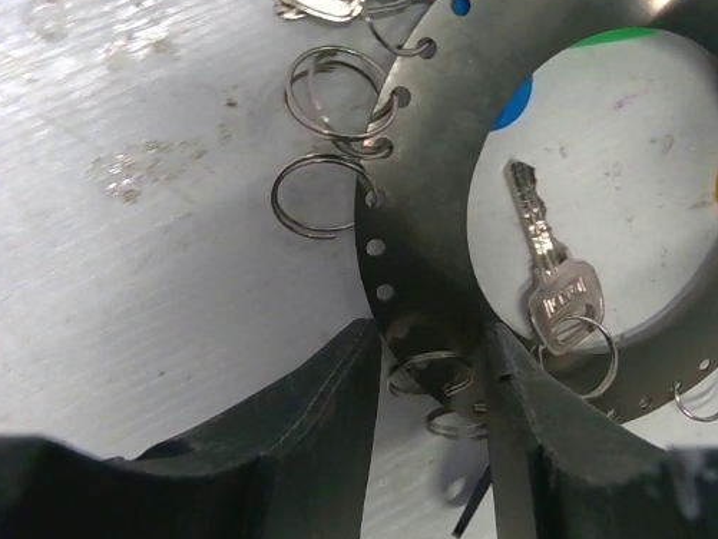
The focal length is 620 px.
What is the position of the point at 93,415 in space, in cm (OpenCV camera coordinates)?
(-5.7, 3.2, 14.5)

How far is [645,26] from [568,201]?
4.6 centimetres

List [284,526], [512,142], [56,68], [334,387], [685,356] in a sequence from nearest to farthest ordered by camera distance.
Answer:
[284,526] < [334,387] < [56,68] < [512,142] < [685,356]

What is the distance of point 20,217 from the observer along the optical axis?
132mm

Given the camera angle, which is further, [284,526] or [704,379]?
[704,379]

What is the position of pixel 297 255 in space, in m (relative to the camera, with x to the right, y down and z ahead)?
(-0.013, -0.003, 0.146)

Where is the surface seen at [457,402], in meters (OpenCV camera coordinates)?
(0.026, 0.035, 0.161)

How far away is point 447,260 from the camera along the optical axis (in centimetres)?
14.7

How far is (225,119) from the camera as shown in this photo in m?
0.14

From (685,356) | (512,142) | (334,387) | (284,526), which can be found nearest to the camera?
(284,526)

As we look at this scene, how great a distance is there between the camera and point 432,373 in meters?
0.15

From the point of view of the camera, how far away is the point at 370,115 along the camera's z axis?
0.444 ft

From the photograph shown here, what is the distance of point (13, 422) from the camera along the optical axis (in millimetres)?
142

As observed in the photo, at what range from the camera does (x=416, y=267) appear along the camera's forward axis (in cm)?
14.6

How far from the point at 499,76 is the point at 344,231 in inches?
1.96

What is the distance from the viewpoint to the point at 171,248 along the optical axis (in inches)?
5.50

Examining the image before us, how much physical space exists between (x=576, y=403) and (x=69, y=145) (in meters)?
0.11

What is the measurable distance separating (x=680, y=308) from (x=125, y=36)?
6.25 inches

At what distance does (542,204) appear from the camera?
0.16 m

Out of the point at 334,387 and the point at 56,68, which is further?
the point at 56,68

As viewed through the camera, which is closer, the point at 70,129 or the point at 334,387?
the point at 334,387

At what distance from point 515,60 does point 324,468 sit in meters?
0.10

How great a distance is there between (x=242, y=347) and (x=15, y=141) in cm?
6.1
